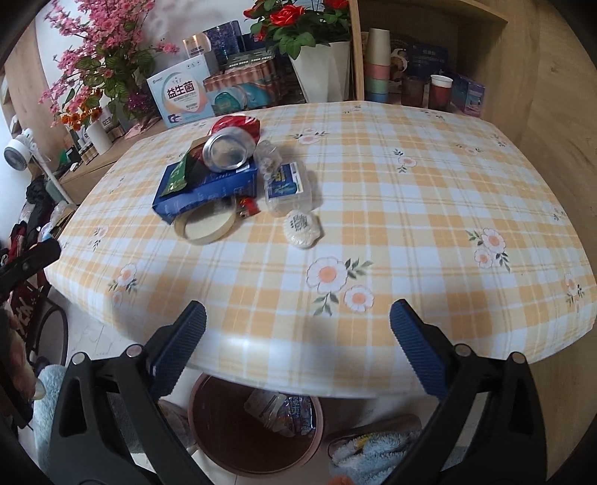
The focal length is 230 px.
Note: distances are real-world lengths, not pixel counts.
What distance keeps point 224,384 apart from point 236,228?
1.262ft

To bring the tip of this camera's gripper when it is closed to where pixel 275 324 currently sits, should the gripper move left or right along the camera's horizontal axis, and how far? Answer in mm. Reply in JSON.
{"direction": "left", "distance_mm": 22}

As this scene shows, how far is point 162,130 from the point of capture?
0.743 m

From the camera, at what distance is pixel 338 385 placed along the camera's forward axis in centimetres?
16.3

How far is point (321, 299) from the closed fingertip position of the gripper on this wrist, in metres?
0.080

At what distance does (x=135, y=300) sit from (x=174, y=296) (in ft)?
0.216

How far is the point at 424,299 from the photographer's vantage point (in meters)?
0.187

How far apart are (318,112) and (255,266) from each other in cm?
41.3

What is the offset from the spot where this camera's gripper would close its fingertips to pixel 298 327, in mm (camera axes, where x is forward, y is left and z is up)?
(62, 2, -40)

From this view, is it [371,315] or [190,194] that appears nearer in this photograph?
[371,315]

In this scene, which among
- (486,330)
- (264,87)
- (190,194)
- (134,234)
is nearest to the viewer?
(486,330)

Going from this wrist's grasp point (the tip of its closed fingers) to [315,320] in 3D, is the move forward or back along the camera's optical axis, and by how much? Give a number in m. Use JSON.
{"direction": "forward", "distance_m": 0.063}

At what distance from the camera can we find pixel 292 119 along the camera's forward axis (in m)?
0.463

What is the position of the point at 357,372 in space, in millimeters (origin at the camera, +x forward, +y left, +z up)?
(163, -48, -110)

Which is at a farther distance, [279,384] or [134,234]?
[134,234]

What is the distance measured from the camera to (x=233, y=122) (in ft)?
0.944

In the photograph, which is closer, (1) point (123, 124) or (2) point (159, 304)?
(2) point (159, 304)

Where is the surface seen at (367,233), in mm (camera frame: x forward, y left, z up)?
(243, -74, 6)

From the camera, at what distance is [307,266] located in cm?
22.9

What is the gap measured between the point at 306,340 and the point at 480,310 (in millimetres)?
173

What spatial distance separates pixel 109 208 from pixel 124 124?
98.2 cm

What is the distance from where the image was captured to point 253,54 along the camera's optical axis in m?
0.568

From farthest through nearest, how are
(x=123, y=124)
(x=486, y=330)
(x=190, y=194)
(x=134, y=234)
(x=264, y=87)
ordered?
(x=123, y=124), (x=264, y=87), (x=134, y=234), (x=190, y=194), (x=486, y=330)

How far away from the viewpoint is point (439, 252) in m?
0.214

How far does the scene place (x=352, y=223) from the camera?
255 millimetres

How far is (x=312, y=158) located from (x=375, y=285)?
0.227m

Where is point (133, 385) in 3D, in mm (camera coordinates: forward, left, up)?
(44, 50, -44)
